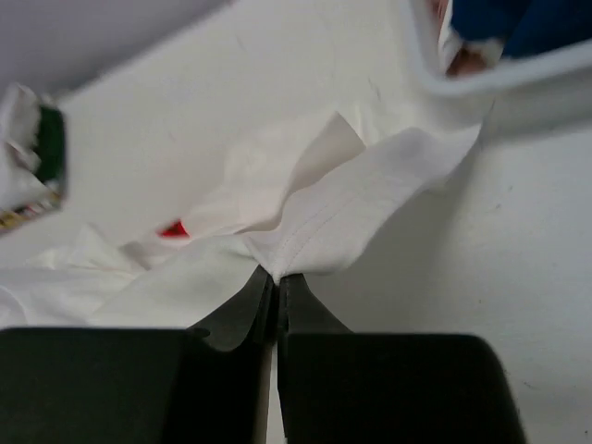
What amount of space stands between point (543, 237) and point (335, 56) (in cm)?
32.0

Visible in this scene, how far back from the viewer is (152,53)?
604mm

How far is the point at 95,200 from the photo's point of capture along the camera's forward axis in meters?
0.603

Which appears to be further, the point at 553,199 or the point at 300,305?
the point at 553,199

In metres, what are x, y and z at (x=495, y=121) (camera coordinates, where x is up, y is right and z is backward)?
(0.112, 0.210, -0.379)

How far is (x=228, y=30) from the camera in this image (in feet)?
1.784

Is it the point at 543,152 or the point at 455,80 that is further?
the point at 543,152

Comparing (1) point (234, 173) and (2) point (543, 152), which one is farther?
(1) point (234, 173)

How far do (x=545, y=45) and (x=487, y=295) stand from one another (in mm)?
229

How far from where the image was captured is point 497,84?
289mm

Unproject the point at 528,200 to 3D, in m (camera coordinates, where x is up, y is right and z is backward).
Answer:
(0.027, 0.231, -0.357)

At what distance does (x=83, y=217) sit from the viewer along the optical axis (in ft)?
2.001

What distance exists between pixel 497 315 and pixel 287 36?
1.426 feet

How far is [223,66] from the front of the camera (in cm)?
53.6

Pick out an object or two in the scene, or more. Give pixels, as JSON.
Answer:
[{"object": "shirt", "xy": [314, 229]}]

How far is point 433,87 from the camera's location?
0.309 metres

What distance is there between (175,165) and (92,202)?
182 mm

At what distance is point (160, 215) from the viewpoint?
541 mm
